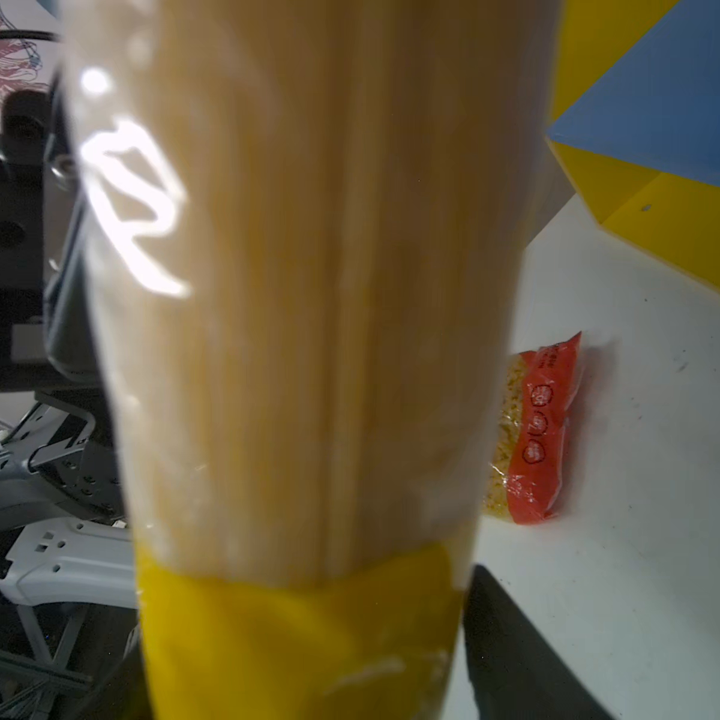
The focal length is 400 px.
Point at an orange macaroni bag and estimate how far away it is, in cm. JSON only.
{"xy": [525, 481], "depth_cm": 34.0}
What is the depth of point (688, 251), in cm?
38.3
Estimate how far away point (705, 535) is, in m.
0.267
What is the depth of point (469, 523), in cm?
8.7
